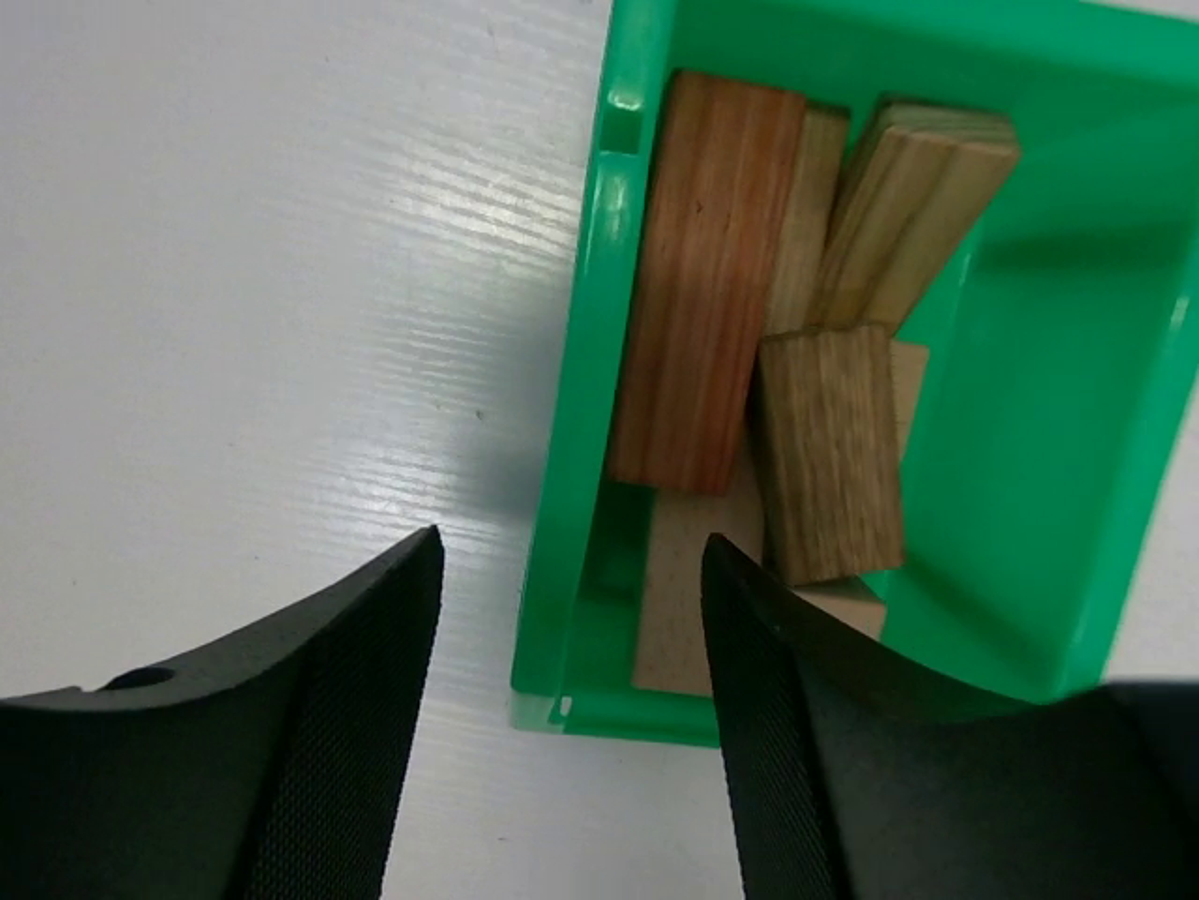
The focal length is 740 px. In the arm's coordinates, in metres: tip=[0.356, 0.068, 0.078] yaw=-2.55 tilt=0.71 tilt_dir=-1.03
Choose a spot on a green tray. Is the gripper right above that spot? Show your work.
Green tray: pixel (1059, 329)
Where the gripper would land: (567, 541)
Error right in the picture ≈ 0.114 m
Error up in the picture ≈ 0.044 m
Picture right, in the arm's axes = (cos(yaw), sin(yaw)) = (cos(-2.55), sin(-2.55)) = (-0.830, -0.558)
Picture up, in the arm's axes = (-sin(yaw), cos(yaw)) = (0.558, -0.830)
Move = error right × picture right + error up × picture up = 0.114 × (-0.830, -0.558) + 0.044 × (0.558, -0.830) = (-0.070, -0.100) m
New position = tip + move = (0.356, 0.068) + (-0.070, -0.100) = (0.286, -0.032) m
Length of the move = √((-0.070)² + (-0.100)²) = 0.122 m
Lined up (within 0.02 m)? 0.122 ≥ 0.02, so no
